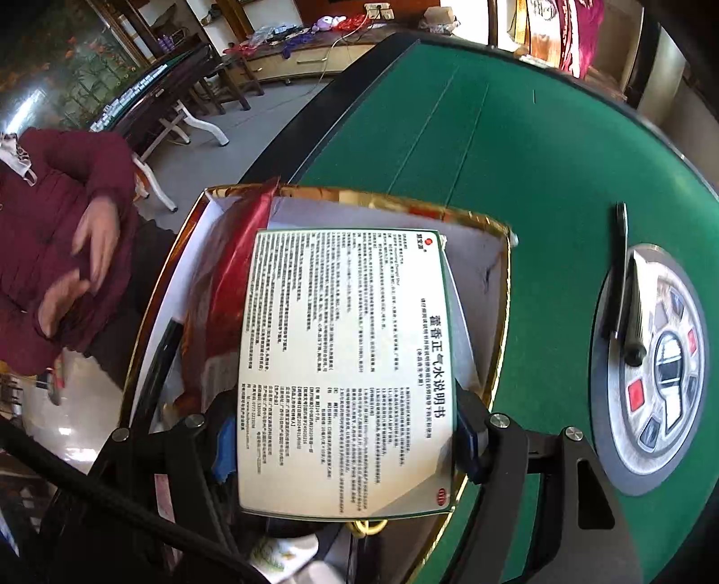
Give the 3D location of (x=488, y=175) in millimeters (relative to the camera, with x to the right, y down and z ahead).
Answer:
(126, -106, 205)

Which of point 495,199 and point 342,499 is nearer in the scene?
point 342,499

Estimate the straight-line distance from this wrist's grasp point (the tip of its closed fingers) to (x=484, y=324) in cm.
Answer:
7.9

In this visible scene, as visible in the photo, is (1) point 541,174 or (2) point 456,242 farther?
(1) point 541,174

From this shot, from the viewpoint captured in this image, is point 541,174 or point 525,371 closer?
point 525,371

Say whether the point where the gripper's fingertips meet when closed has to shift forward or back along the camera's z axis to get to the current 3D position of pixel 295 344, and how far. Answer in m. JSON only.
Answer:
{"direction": "back", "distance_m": 0.040}

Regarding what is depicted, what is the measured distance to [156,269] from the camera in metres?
0.463

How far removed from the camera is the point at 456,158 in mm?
218

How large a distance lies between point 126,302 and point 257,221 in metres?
0.491

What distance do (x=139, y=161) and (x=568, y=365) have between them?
1.779m

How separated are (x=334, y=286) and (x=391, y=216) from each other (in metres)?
0.090

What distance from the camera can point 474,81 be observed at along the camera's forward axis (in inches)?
10.03

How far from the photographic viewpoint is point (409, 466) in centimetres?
7.1

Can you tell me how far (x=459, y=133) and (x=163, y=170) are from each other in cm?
217.8

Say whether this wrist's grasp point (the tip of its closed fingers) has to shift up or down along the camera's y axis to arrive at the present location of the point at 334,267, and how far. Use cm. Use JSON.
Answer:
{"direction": "up", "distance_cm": 4.6}

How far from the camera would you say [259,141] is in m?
1.401

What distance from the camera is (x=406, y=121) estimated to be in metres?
0.246

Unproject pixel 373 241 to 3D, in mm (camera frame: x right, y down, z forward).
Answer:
(10, -20, 102)

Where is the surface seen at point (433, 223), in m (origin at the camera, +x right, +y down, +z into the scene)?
(0.053, -0.043, 0.160)

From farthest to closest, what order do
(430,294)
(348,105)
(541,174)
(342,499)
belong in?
1. (348,105)
2. (541,174)
3. (430,294)
4. (342,499)

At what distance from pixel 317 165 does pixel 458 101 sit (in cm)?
18.8

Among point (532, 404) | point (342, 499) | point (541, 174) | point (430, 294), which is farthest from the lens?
point (541, 174)

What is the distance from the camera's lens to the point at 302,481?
0.071 meters

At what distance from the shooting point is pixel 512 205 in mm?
192

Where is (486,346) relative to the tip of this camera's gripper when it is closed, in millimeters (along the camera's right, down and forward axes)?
(75, -9, 6)

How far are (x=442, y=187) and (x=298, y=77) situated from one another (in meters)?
2.007

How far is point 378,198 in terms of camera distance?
15.9cm
